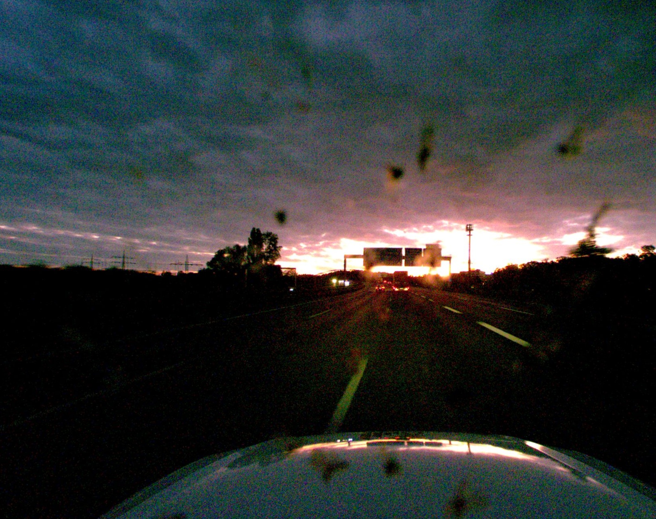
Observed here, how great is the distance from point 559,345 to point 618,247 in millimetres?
30405

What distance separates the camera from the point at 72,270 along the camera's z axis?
52.5 metres

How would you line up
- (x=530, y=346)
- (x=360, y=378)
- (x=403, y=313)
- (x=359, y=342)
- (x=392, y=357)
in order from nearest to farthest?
(x=360, y=378), (x=392, y=357), (x=530, y=346), (x=359, y=342), (x=403, y=313)

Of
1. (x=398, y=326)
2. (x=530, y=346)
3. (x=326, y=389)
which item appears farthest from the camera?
(x=398, y=326)

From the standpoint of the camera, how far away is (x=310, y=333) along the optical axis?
12.9 meters

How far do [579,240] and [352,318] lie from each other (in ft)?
84.0

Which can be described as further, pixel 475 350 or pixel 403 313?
pixel 403 313

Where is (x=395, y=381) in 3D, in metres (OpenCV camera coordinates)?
(1.07, 1.89, 5.98)

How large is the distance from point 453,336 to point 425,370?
4.52 meters

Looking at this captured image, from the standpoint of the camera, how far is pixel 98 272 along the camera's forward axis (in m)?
58.6

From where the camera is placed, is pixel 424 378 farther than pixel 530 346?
No

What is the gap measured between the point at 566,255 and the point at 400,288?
3763 centimetres

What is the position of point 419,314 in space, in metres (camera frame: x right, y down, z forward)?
(4.68, 2.74, 19.18)

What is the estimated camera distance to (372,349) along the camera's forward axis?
9224mm

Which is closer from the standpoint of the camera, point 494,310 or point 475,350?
point 475,350

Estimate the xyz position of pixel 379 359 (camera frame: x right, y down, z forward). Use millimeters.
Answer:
(1088, 2010, 7837)

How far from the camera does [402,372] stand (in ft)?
21.6

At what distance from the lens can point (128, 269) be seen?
61.6 meters

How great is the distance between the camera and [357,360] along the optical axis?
7.81 m

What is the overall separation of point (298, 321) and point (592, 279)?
27.9 metres

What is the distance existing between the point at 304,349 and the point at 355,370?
10.1 feet

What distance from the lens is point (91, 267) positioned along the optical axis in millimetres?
59195

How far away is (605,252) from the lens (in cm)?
3079
